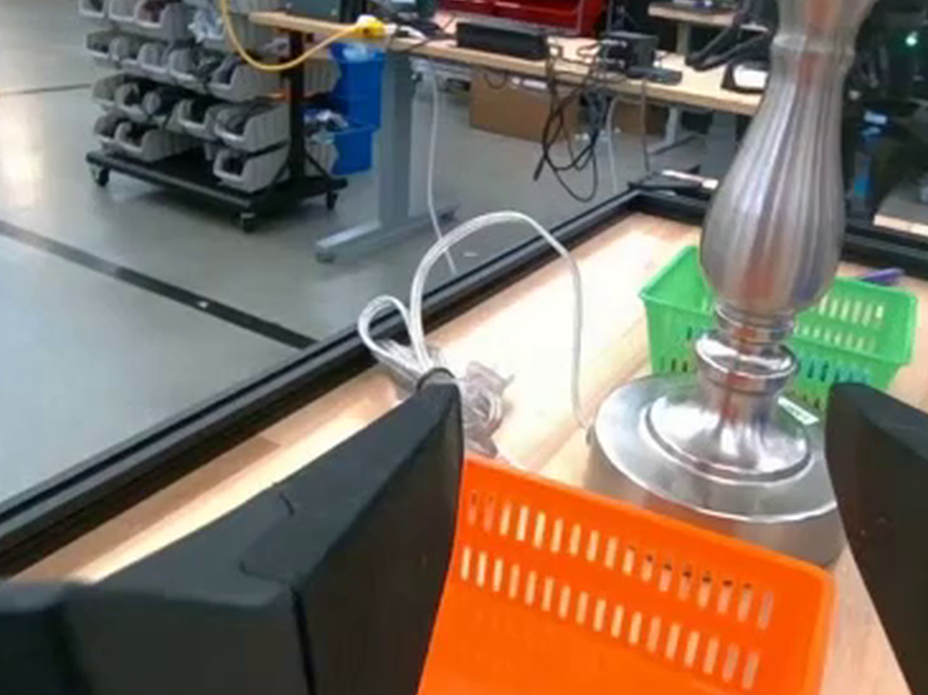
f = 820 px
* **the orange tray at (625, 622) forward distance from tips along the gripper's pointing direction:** 14.1 centimeters
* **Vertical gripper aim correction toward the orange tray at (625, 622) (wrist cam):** down
